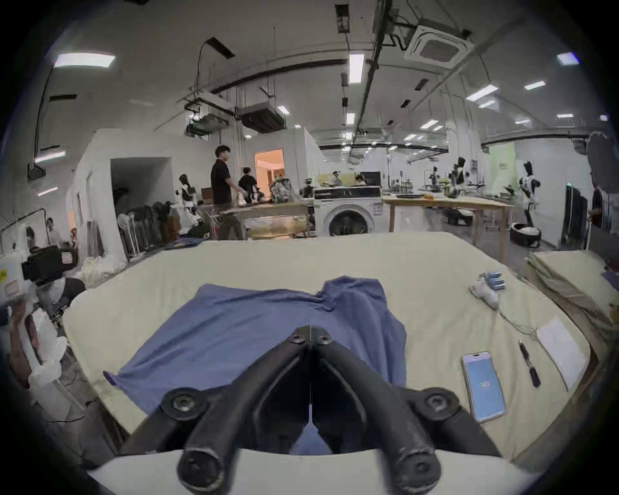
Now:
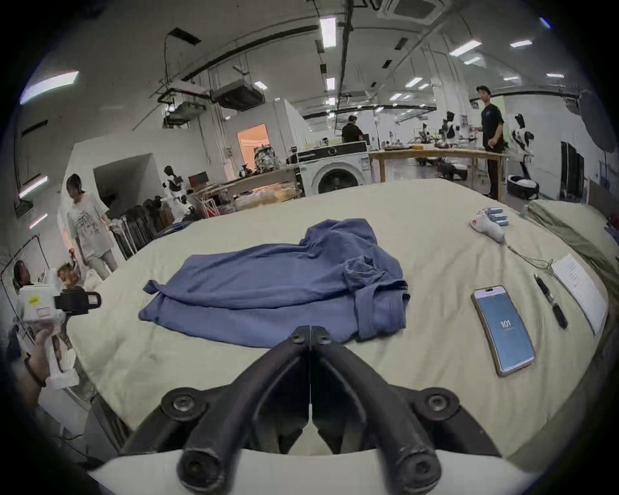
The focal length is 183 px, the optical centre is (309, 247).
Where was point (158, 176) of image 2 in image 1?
[172, 182]
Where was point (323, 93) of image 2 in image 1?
[341, 126]
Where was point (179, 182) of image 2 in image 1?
[192, 192]
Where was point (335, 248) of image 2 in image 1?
[350, 306]
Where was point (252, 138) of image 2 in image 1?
[268, 161]
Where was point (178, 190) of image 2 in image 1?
[189, 200]
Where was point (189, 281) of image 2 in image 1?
[206, 311]
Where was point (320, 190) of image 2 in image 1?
[331, 228]
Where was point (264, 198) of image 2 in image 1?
[274, 227]
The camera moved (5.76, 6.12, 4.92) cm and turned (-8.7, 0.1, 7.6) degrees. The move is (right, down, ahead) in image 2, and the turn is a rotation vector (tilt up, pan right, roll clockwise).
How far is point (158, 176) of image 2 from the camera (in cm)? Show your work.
Same point in image 1: (172, 182)
Lens distortion: too large to triangulate
Estimated depth ≈ 360.3 cm
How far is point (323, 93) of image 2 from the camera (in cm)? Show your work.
Same point in image 1: (341, 126)
Lens distortion: too large to triangulate
Estimated depth ≈ 606.4 cm
